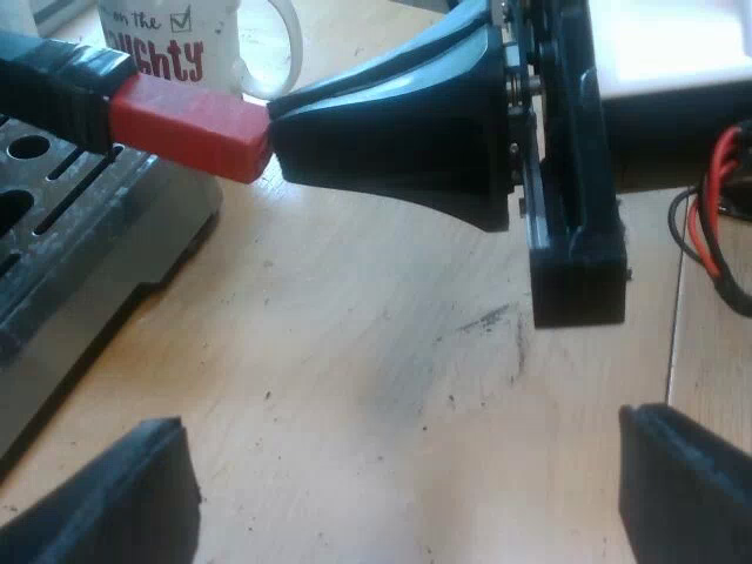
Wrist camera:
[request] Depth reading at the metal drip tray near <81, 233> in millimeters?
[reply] 307 millimeters
